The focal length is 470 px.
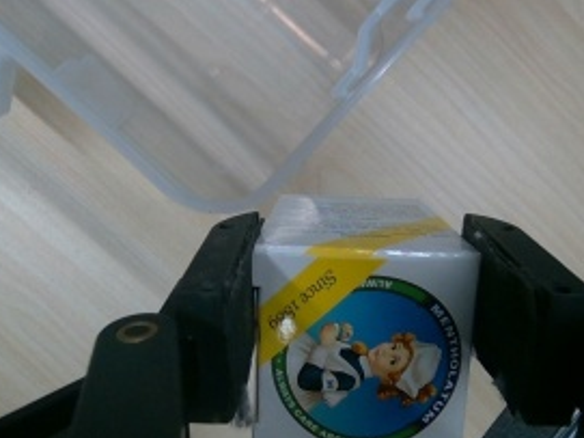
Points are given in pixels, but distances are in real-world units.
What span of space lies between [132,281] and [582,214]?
32.3cm

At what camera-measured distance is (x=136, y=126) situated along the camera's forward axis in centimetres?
30.3

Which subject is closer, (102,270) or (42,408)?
(42,408)

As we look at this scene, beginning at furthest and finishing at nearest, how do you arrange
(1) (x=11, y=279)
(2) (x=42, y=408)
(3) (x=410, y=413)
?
(1) (x=11, y=279)
(3) (x=410, y=413)
(2) (x=42, y=408)

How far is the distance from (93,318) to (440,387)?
26.2 cm

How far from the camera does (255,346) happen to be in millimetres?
86

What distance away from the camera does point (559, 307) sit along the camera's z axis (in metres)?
0.066

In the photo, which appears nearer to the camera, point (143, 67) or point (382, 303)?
point (382, 303)

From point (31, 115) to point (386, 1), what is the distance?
0.803 ft

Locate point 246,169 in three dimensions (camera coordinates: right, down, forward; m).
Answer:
(-0.029, -0.032, 0.310)

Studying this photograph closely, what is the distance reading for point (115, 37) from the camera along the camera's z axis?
30.3 cm

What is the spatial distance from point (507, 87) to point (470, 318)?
302mm

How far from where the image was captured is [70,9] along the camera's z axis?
30.0 centimetres

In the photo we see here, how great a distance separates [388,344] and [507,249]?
27 millimetres

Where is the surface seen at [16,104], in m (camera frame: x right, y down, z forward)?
(-0.168, -0.070, 0.295)

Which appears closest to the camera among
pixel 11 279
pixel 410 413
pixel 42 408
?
pixel 42 408

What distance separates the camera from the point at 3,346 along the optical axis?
291 millimetres

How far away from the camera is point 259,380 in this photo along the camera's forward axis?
0.283 feet

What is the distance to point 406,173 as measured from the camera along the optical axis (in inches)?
12.70

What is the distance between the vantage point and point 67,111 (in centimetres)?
29.8

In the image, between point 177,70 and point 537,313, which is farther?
point 177,70

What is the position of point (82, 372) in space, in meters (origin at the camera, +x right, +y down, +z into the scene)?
(-0.128, 0.094, 0.295)
